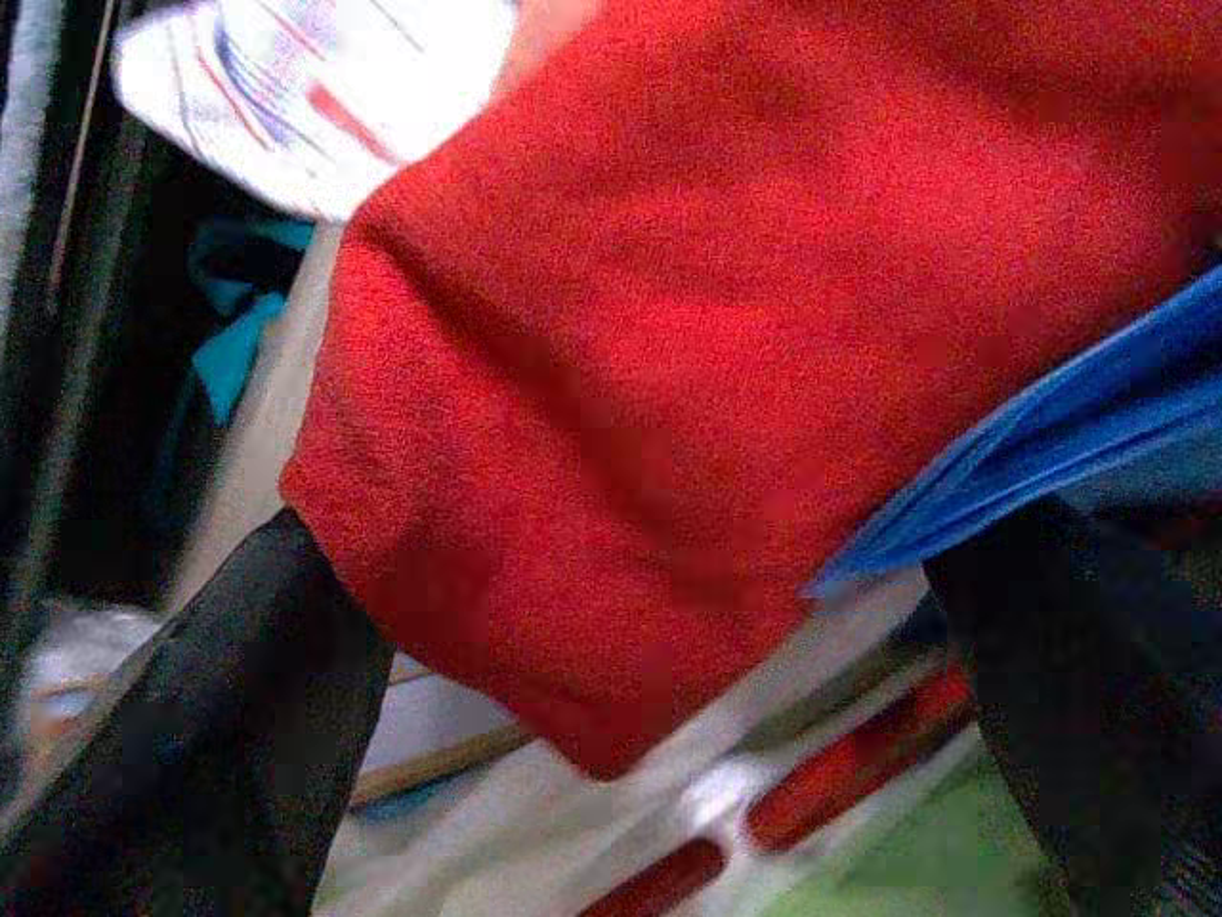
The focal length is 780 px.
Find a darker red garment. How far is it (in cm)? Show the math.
Position in the image: (663, 323)
Opposite edges: (565, 51), (930, 460)
Span in the image = sqrt((930 - 565)^2 + (460 - 51)^2) = 548 px
Actual span ≈ 4.9 cm
Distance = focal length * actual span / span in the image = 780 * 4.9 / 548 = 7.0 cm
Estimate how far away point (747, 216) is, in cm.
6.8
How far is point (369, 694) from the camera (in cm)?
8.5
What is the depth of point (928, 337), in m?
0.069
